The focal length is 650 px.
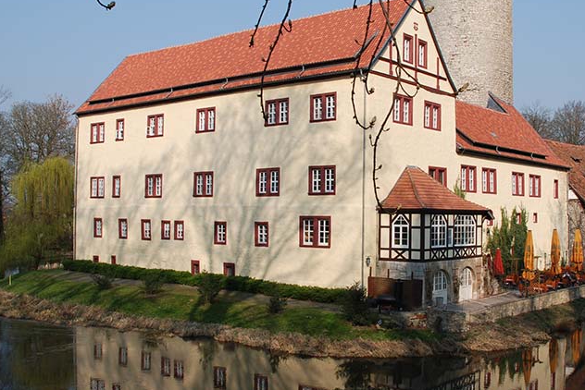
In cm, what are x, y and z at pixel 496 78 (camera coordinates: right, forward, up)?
(1042, 3266, 599)

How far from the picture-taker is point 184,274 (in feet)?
80.6

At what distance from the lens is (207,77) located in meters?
24.9

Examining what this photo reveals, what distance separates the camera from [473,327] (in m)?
17.6

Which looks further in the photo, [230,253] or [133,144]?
[133,144]

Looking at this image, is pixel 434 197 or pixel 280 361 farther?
pixel 434 197

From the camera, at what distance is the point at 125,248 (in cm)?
2768

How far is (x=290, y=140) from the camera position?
21468 mm

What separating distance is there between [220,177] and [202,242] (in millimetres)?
2566

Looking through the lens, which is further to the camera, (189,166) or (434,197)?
(189,166)

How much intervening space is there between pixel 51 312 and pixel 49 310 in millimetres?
396

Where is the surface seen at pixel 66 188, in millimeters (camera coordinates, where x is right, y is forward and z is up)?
(-10585, 31910, 301)

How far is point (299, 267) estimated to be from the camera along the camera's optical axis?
21.0m

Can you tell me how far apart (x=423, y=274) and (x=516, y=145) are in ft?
33.5

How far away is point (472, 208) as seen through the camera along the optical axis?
20.7 m

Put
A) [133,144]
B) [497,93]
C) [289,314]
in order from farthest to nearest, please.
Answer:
[497,93], [133,144], [289,314]

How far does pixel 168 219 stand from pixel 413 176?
10555mm

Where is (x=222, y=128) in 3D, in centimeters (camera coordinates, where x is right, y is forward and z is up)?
(-246, 2374, 236)

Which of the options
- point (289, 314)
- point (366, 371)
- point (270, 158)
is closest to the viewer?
point (366, 371)

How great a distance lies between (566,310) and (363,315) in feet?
29.5

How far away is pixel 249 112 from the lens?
22767 mm

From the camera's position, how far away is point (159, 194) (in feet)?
86.4

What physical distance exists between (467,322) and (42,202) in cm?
2160
